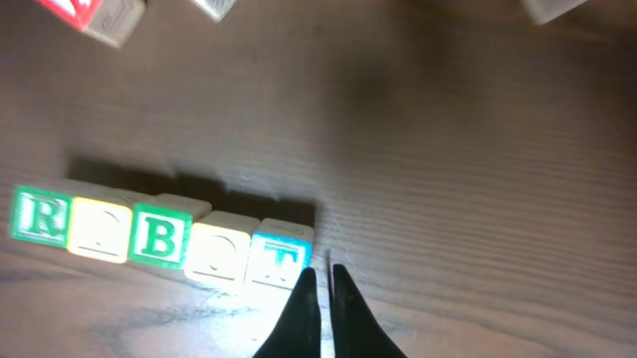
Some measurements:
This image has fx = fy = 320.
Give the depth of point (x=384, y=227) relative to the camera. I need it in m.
0.187
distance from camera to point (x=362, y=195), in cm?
18.6
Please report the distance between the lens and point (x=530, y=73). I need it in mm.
176
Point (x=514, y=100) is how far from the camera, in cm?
17.8
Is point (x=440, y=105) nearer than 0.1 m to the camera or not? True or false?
false
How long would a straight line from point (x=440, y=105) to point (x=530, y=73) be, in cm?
5.2
